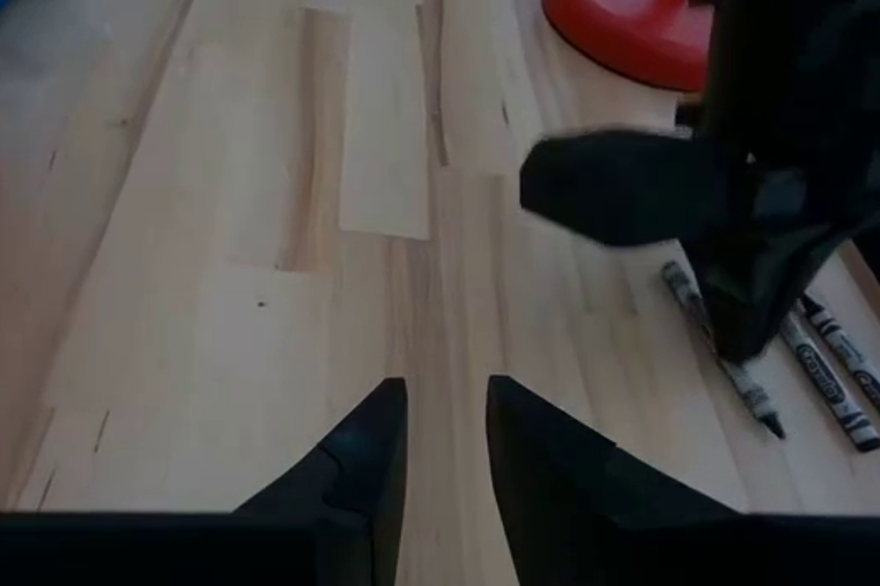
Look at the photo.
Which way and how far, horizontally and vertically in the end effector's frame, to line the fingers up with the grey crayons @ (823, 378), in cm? right: 18.1, then down: 5.9
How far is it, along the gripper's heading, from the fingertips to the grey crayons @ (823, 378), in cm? 12.1
